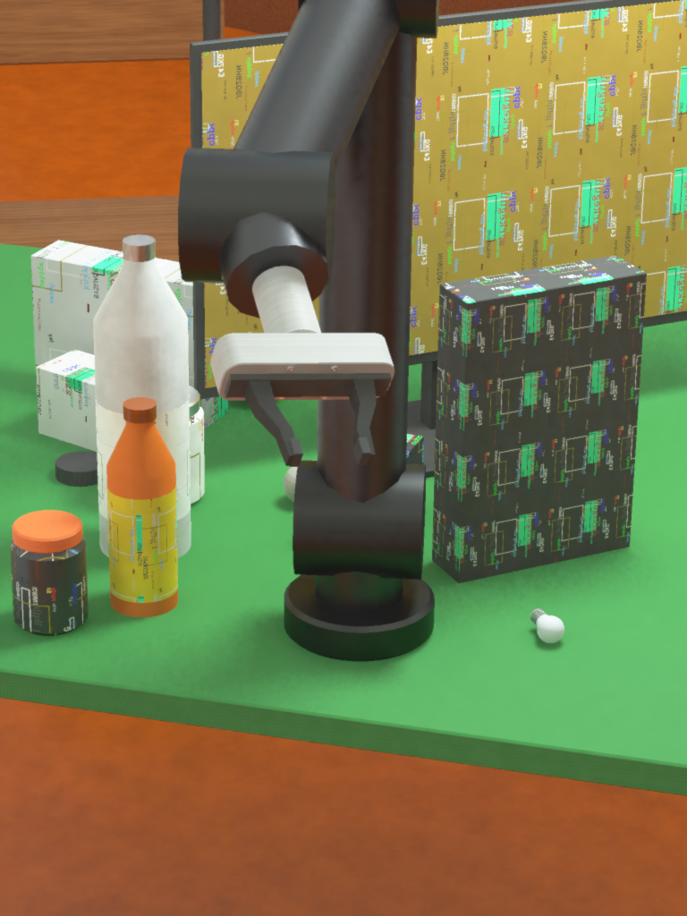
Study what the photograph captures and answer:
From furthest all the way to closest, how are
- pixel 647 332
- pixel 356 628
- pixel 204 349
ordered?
pixel 647 332 → pixel 204 349 → pixel 356 628

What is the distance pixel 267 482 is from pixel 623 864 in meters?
0.904

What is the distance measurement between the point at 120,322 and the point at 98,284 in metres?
0.380

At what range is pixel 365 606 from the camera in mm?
2332

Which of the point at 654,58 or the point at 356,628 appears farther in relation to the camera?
the point at 654,58

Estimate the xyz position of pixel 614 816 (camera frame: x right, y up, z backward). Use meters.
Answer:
(0.352, -0.465, -3.402)

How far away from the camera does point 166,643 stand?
2.352 meters

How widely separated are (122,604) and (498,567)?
36.0cm

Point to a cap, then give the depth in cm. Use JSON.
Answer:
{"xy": [77, 469], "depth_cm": 265.4}

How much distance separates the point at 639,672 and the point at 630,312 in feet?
1.135

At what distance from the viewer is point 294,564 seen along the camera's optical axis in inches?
91.02

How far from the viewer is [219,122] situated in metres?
2.520

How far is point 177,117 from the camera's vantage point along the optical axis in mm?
6198

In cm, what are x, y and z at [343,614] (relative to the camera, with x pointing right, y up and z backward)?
(0.0, -14.0, -233.1)

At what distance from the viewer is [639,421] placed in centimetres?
282.1

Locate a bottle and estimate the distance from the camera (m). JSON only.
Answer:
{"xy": [142, 516], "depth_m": 2.355}

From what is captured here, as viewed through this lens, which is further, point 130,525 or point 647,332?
point 647,332

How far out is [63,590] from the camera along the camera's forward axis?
7.683ft

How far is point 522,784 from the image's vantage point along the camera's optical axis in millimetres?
3470
